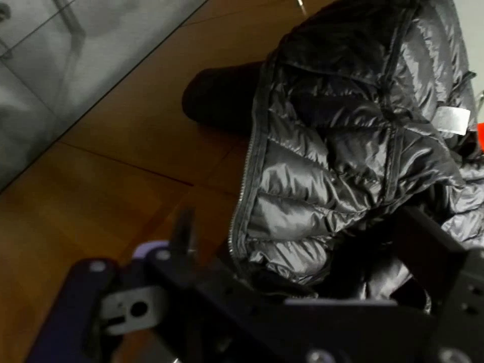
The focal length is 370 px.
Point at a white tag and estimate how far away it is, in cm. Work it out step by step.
Pixel: (451, 120)
Opposite edges: (433, 118), (468, 122)
Size in the image = √((468 − 433)² + (122 − 118)²) = 35 px
True size ≈ 4.6 cm
Distance = focal length × true size / size in the image = 370 × 4.6 / 35 = 48.6 cm
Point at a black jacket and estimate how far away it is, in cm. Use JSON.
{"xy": [309, 176], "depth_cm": 33.5}
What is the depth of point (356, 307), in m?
0.10
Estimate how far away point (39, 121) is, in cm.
105.0
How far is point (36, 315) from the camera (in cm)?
48.4
